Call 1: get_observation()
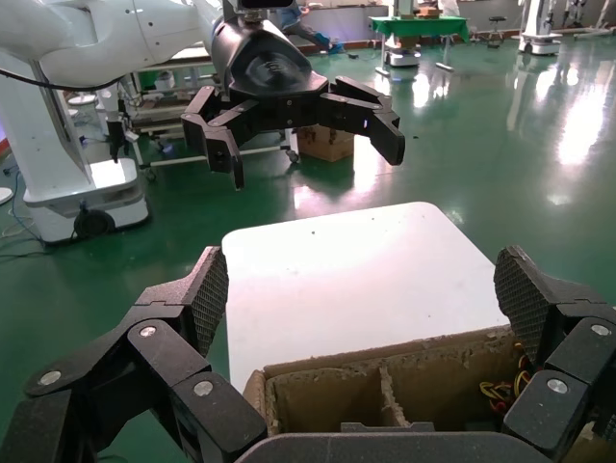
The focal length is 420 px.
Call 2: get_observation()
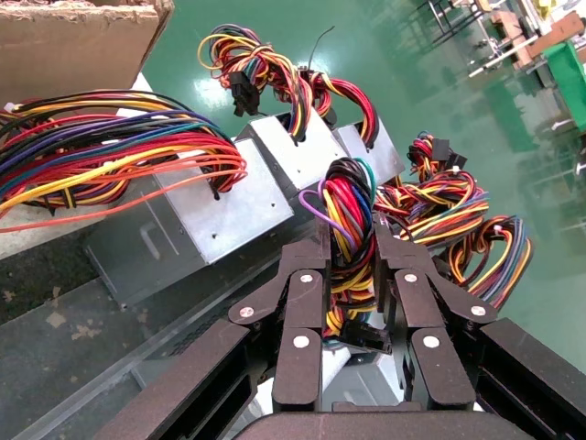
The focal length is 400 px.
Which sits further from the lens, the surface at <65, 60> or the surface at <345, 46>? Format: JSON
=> {"answer": "surface at <345, 46>"}
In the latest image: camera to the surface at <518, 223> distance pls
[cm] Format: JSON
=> {"answer_cm": 30}
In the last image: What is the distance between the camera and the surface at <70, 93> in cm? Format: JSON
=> {"answer_cm": 32}
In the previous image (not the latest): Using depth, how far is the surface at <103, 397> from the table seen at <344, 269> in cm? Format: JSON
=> {"answer_cm": 79}
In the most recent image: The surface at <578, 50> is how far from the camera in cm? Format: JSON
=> {"answer_cm": 520}
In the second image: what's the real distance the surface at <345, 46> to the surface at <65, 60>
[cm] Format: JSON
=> {"answer_cm": 270}
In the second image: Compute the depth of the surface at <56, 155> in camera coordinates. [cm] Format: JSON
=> {"answer_cm": 18}
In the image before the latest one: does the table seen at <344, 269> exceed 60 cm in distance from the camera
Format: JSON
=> {"answer": true}
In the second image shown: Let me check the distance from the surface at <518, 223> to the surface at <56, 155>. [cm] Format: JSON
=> {"answer_cm": 31}
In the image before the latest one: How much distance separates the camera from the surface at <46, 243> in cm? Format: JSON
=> {"answer_cm": 241}
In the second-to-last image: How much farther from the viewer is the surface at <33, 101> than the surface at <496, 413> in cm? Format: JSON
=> {"answer_cm": 161}
